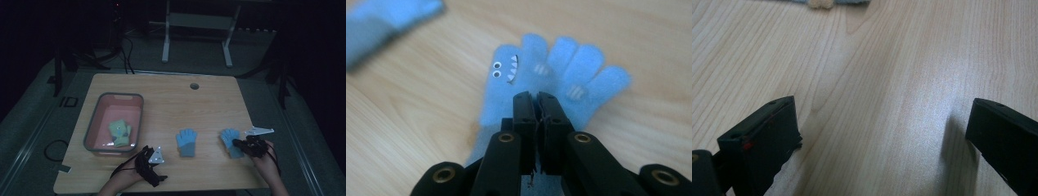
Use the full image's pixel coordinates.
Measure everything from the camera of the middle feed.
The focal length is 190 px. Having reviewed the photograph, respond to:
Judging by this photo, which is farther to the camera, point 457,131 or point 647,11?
point 647,11

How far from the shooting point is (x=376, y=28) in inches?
6.88

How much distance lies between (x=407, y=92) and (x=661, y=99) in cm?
20.9

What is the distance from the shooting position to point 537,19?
189 millimetres

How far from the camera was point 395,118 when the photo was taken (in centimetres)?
15.1

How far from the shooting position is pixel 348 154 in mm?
140

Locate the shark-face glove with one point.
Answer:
[556,77]

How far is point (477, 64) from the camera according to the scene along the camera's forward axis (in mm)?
170

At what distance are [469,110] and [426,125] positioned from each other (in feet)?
0.12

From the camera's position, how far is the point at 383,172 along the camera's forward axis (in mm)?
134

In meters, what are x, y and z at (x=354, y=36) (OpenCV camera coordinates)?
(-0.151, -0.056, 0.168)

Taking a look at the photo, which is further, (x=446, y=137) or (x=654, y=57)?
(x=654, y=57)

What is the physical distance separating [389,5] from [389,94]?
98 mm

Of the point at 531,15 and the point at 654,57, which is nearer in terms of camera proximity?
the point at 654,57

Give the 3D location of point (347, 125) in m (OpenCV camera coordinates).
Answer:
(-0.141, 0.023, 0.150)

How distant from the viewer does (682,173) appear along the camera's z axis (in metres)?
0.13

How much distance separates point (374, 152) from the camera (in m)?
0.14
